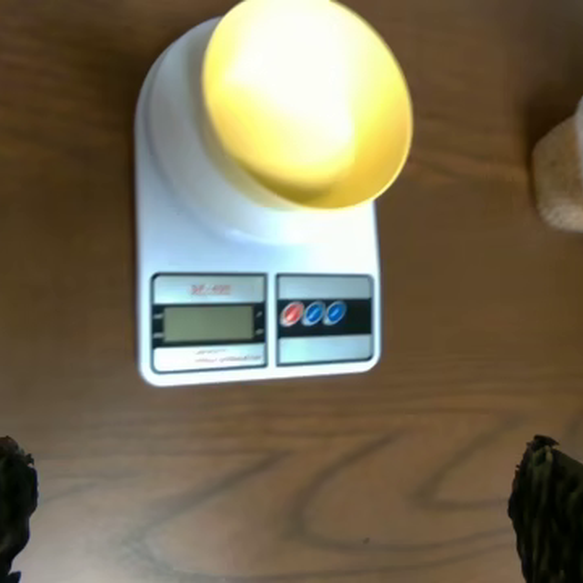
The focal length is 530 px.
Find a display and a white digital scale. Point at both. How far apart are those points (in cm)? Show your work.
Display: pixel (196, 323), depth: about 29.6 cm
White digital scale: pixel (256, 269), depth: about 31.0 cm
Difference across the image: about 4.5 cm
Depth difference = 31.0 - 29.6 = 1.4 cm
Total distance = sqrt(difference across the image^2 + depth difference^2) = sqrt(4.5^2 + 1.4^2) = 4.7 cm
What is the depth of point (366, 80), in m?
0.301
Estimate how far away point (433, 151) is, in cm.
40.3
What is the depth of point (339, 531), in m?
0.332
